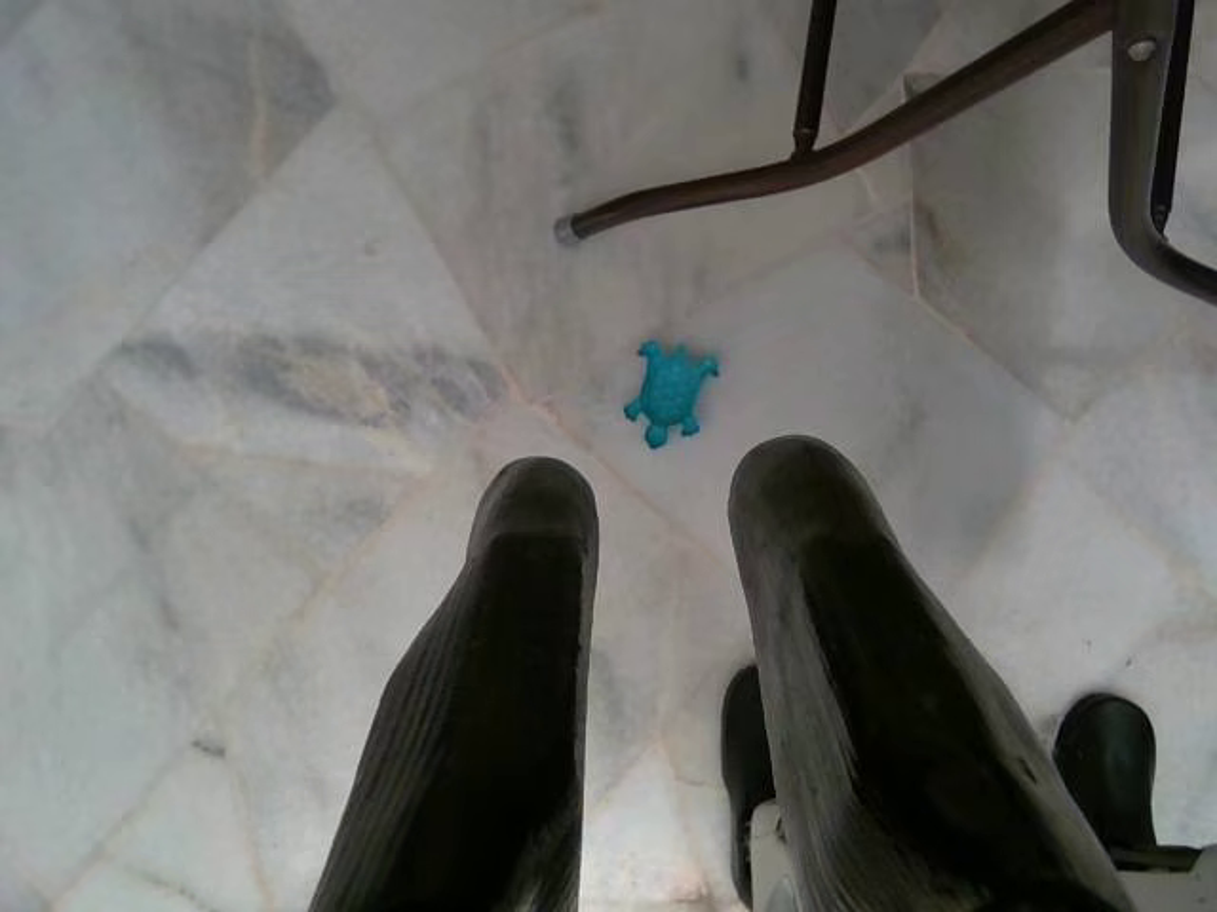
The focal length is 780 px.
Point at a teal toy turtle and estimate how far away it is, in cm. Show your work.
Location: (670, 390)
Edge pixels: (657, 447), (682, 347)
Span in the image = √((682 − 657)² + (447 − 347)²) = 103 px
Real span ≈ 8.5 cm
Depth = focal length × real span ÷ span in the image = 780 × 8.5 ÷ 103 = 64.4 cm
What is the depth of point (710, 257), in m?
0.64
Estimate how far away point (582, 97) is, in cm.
66.6
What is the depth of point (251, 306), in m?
0.68
